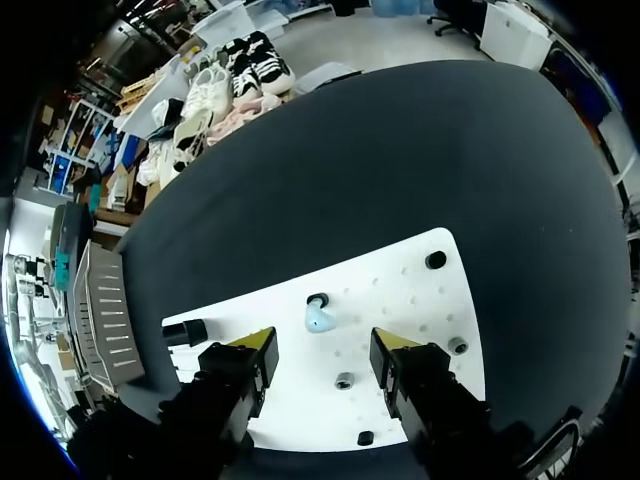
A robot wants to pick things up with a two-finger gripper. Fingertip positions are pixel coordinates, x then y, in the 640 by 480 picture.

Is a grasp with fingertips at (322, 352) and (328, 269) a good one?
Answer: Yes

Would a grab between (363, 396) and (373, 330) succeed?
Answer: No

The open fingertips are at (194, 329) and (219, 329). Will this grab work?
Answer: Yes

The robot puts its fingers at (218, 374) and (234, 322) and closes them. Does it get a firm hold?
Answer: No

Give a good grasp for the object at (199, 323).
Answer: [[196, 351], [216, 303]]

